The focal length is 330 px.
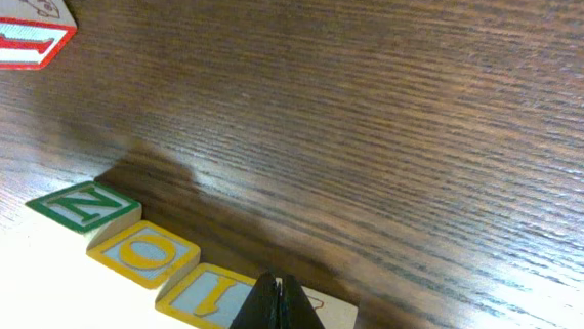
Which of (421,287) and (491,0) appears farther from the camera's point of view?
(421,287)

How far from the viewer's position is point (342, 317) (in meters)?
0.109

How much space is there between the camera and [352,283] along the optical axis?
111 millimetres

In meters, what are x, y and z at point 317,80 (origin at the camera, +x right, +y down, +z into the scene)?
(0.007, -0.024, 0.098)

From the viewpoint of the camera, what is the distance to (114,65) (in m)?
0.120

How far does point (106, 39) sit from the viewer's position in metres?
0.118

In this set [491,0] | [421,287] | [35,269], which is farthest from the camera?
[35,269]

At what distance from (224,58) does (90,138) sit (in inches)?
2.86

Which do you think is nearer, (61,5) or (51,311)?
(61,5)

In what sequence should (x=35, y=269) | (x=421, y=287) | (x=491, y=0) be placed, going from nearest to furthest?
(x=491, y=0)
(x=421, y=287)
(x=35, y=269)

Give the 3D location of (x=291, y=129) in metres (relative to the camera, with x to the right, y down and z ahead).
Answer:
(0.000, -0.011, 0.104)

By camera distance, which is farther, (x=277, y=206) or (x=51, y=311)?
(x=51, y=311)

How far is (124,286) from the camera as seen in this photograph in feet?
0.347

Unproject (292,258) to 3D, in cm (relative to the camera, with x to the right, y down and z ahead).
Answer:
(0.0, 3.3, 11.7)

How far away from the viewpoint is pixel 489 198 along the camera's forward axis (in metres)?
0.091

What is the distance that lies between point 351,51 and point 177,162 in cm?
7.3

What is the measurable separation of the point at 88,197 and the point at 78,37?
62mm

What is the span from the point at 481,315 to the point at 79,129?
0.161 meters

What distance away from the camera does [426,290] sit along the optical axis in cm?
10.3

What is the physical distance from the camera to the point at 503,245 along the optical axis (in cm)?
9.3

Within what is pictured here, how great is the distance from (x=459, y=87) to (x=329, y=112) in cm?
3.4

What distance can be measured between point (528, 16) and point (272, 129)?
0.070 metres

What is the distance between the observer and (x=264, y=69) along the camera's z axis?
4.01 inches
